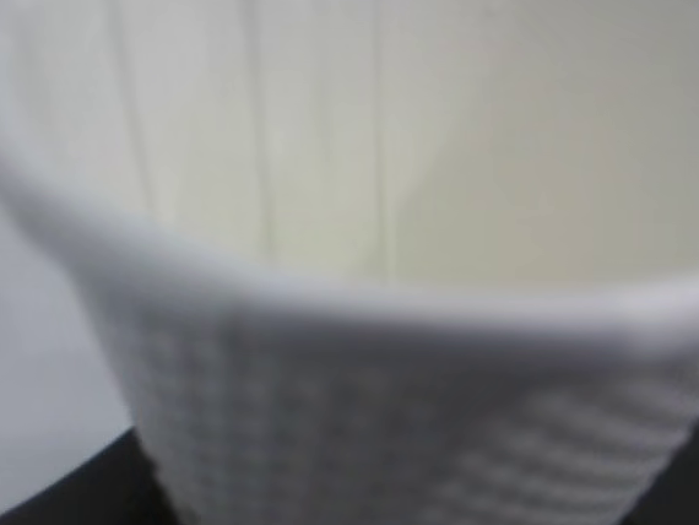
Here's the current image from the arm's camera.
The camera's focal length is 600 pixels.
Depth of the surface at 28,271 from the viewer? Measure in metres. About 0.558 m
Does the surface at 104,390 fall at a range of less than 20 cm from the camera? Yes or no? No
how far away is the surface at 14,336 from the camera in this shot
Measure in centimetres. About 48.4 cm
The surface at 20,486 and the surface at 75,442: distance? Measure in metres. About 0.039 m
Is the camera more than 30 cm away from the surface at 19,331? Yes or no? Yes
